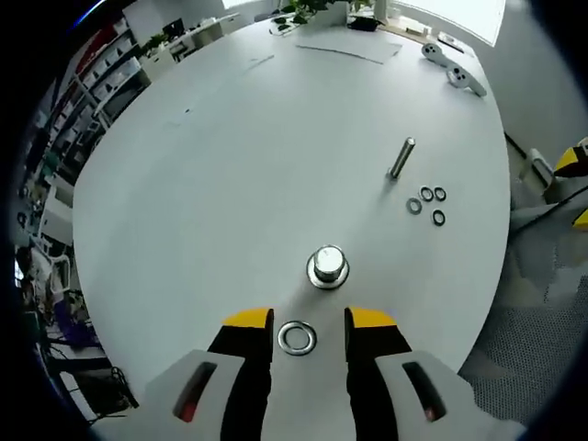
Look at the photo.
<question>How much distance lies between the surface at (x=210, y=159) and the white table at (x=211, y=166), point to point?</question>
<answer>15 mm</answer>
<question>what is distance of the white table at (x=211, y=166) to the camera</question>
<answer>231 mm</answer>
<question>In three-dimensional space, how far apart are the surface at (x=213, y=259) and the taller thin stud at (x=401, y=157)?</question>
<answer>217 mm</answer>
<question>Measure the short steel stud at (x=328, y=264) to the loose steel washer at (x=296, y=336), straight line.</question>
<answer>94 mm</answer>
